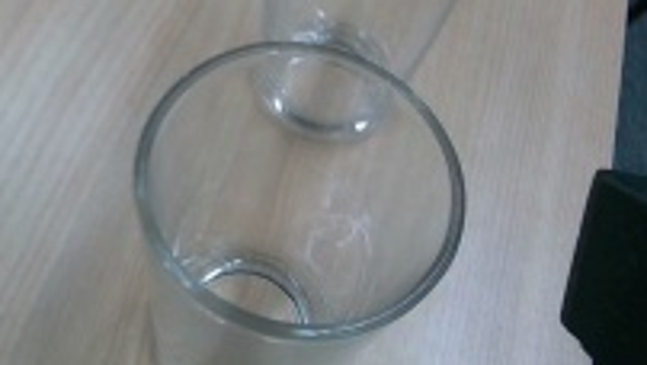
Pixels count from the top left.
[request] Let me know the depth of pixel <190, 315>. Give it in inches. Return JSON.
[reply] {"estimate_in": 5}
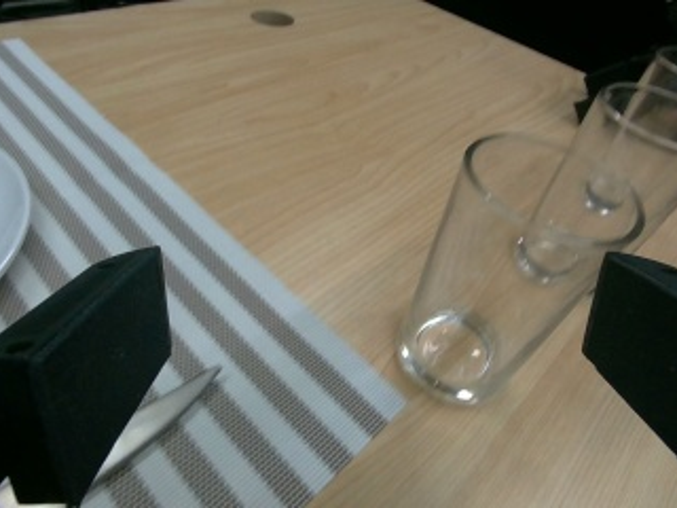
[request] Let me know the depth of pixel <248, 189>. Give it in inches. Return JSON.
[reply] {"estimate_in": 12}
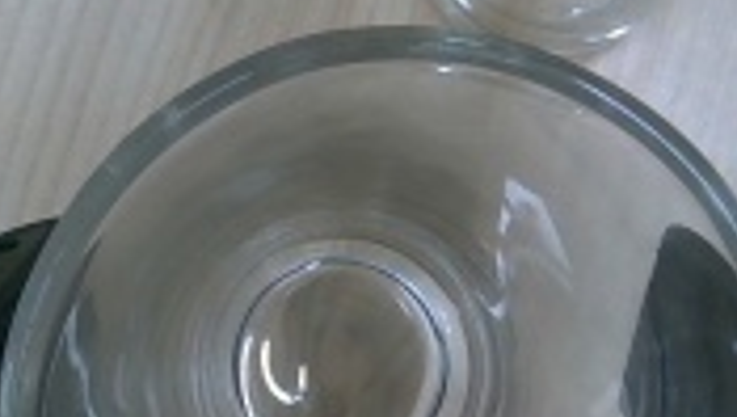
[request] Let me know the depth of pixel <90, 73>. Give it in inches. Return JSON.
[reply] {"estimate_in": 8}
